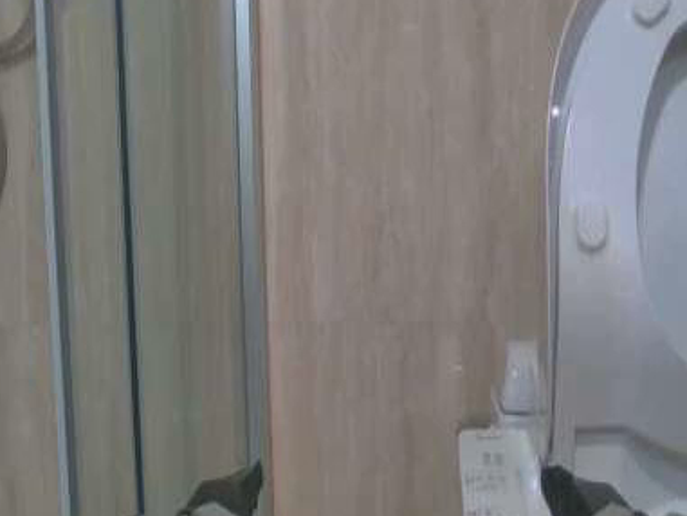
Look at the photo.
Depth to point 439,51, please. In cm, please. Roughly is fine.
96 cm
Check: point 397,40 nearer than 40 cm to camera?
no
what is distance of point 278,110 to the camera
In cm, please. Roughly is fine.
100 cm
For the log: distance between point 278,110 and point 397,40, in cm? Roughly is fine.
22 cm
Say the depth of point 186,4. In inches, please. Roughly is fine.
32 in
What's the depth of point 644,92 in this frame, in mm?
625 mm
